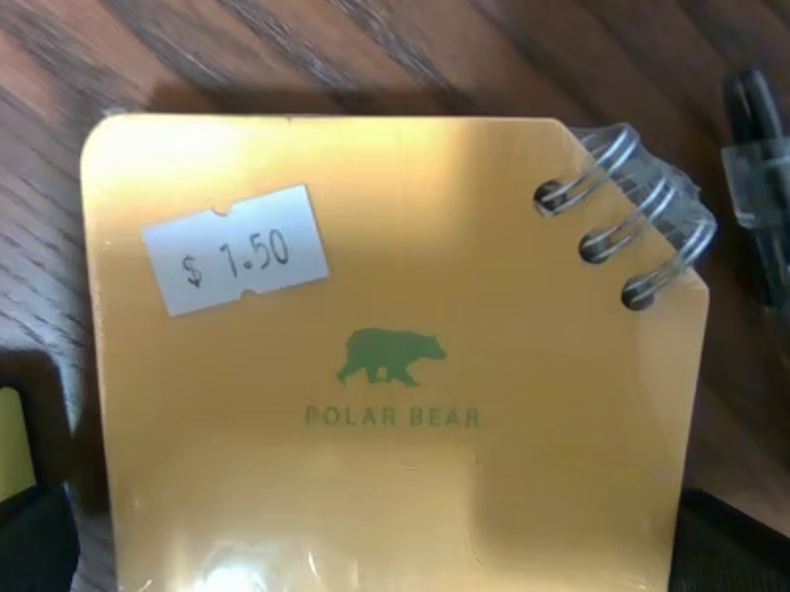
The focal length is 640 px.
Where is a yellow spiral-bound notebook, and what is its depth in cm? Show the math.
Position in the image: (399, 395)
Endpoints: (100, 380), (695, 380)
Size in pixels = 695 - 100 = 595 px
True size ≈ 7.9 cm
Distance from the camera = focal length * true size / size in pixels = 640 * 7.9 / 595 = 8.5 cm
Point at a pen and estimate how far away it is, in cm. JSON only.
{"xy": [785, 202], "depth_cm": 8.5}
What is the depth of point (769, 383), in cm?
9.8
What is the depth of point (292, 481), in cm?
8.6
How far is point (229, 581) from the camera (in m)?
0.089
